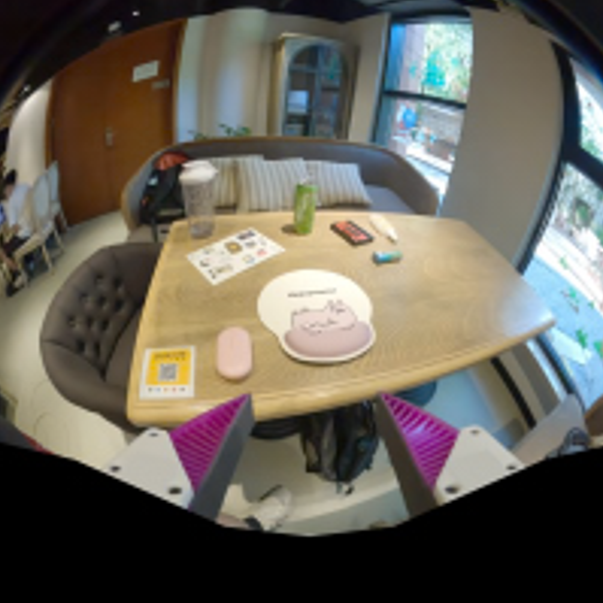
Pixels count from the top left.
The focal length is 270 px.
> Where in the image do you see a yellow card, and how far from the camera (in cm)?
x=171, y=371, 39.1 cm
> Does point x=289, y=489 appear closer to the camera than point x=280, y=268 in this picture?
no
> Tell me the distance from the viewpoint to point x=322, y=153.
about 156.6 cm
> Is there a grey armchair in this image?
yes
> Point to the green bottle.
x=304, y=207
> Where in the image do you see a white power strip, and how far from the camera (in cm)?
not found
